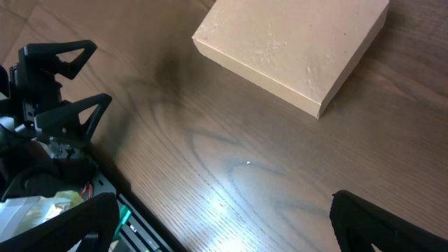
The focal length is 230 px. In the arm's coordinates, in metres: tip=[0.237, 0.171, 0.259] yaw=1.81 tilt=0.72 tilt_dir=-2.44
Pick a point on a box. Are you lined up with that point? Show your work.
Box: at (291, 43)
Going straight down, the gripper lands at: (287, 182)
Gap right in the image ≈ 0.023 m
Gap up in the image ≈ 0.164 m
Image right, in the arm's axes = (cos(yaw), sin(yaw)) = (cos(1.81), sin(1.81)) = (-0.237, 0.972)
Image up, in the arm's axes = (-sin(yaw), cos(yaw)) = (-0.972, -0.237)
Move = gap right · image right + gap up · image up = 0.023 · (-0.237, 0.972) + 0.164 · (-0.972, -0.237) = (-0.165, -0.017) m
Goal = tip + move = (0.237, 0.171) + (-0.165, -0.017) = (0.072, 0.154) m
Distance to move = √((-0.165)² + (-0.017)²) = 0.166 m
Lined up (within 0.02 m)? 0.166 ≥ 0.02, so no
